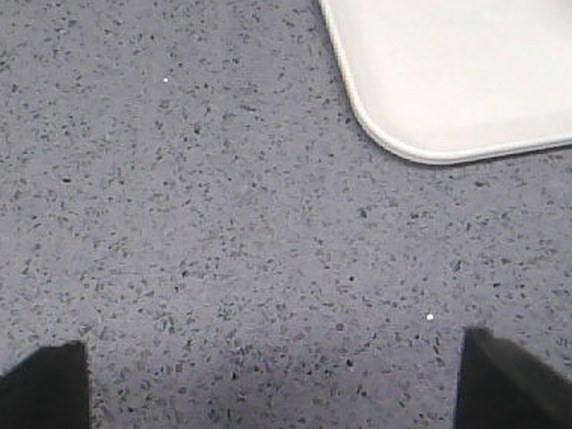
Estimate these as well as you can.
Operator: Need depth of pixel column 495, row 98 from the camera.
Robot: 31.6 cm
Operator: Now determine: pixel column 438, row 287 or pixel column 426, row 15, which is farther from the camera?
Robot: pixel column 426, row 15
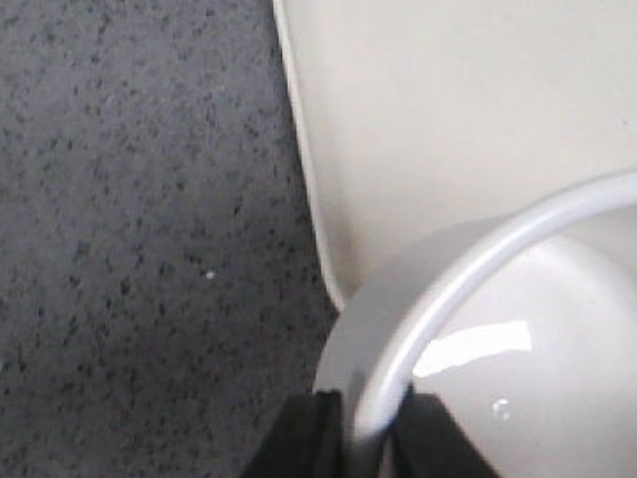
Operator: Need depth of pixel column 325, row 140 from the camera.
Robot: 30.7 cm
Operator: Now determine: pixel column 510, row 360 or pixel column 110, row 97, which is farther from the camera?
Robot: pixel column 110, row 97
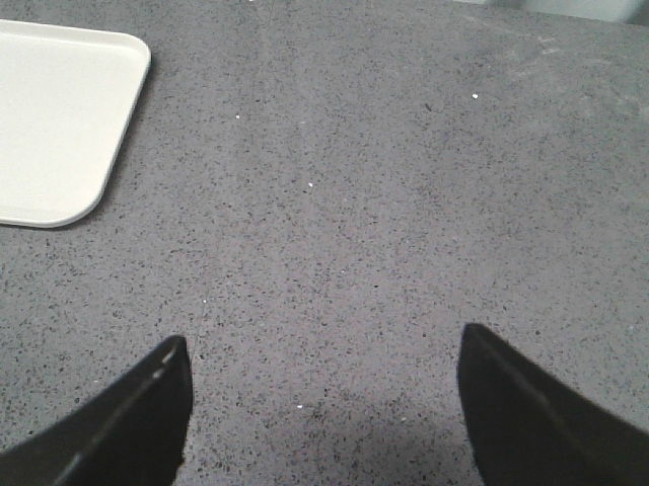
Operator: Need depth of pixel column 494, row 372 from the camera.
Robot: 9.4 cm
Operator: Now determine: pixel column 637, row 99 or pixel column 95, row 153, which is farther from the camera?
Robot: pixel column 637, row 99
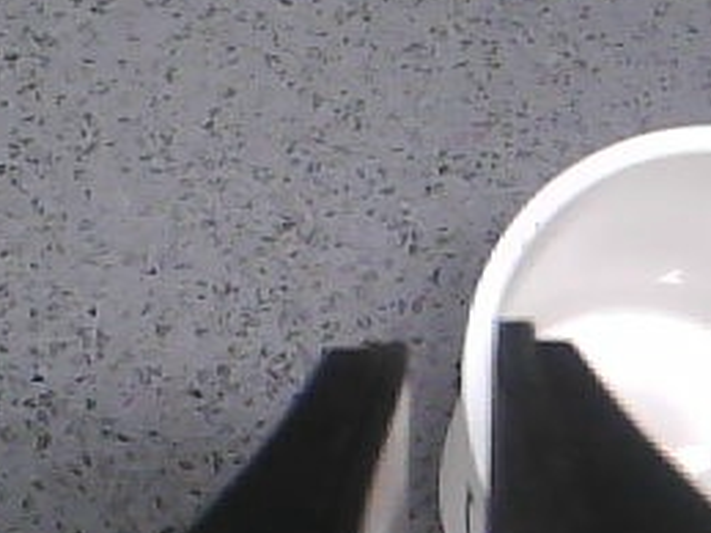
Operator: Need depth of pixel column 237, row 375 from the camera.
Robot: 29.7 cm
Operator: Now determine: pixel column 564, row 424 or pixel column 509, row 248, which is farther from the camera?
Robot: pixel column 509, row 248
